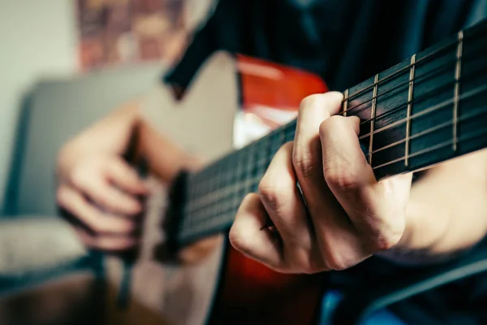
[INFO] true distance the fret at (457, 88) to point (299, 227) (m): 0.102
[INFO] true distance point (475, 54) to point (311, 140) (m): 0.083
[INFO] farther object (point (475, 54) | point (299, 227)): point (299, 227)
